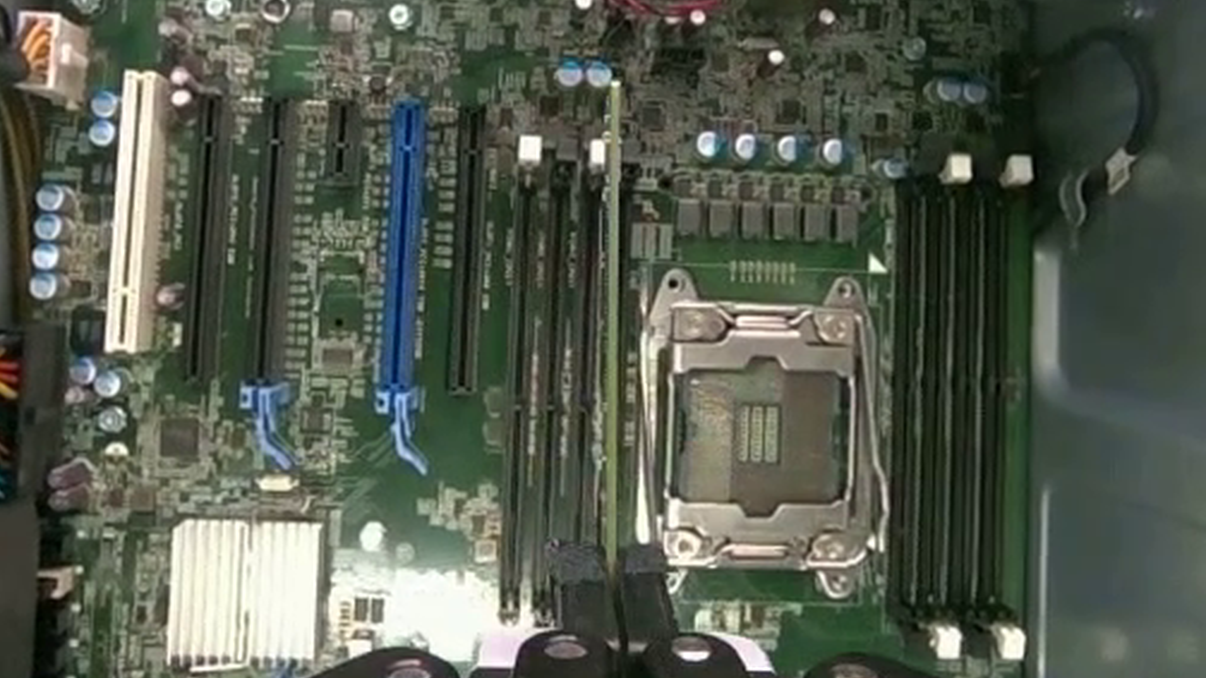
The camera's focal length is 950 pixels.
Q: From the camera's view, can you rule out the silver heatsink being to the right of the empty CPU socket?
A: yes
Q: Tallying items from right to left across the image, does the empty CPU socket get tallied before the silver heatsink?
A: yes
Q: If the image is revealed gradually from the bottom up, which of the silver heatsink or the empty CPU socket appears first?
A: the silver heatsink
